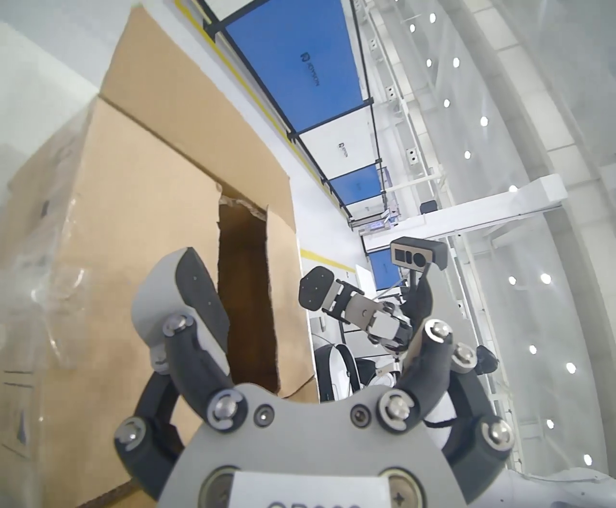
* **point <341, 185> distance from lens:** 466.5 centimeters
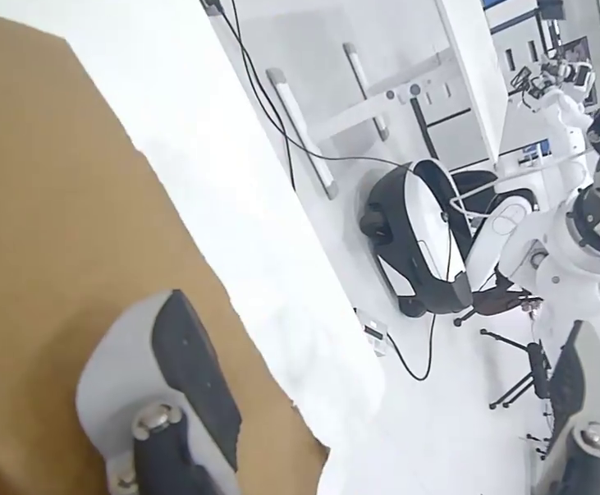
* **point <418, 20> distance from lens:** 325.4 centimeters
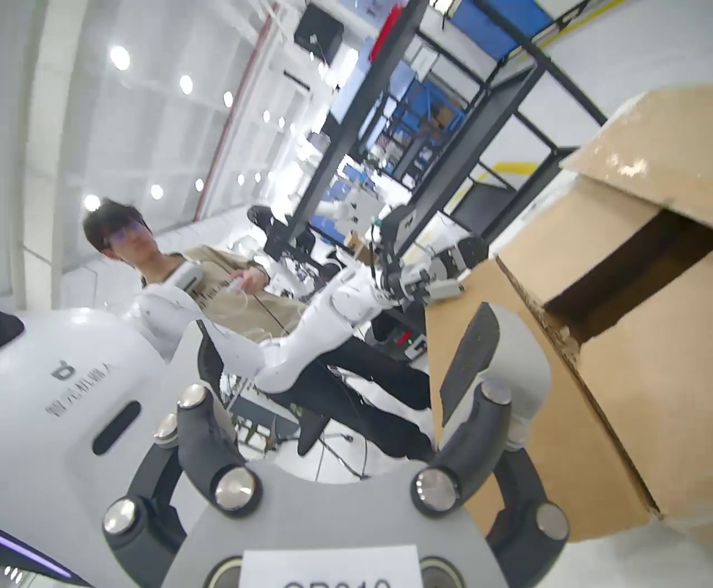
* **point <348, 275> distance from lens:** 55.3 centimeters
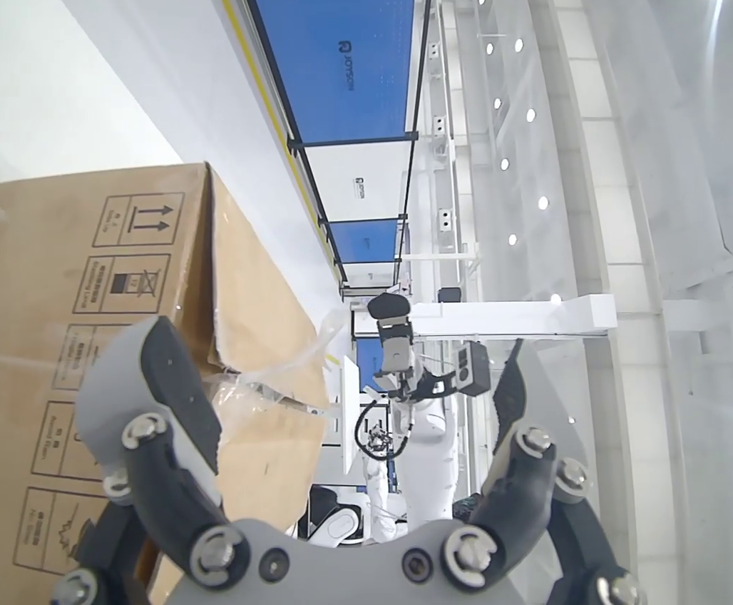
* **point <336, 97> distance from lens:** 271.1 centimeters
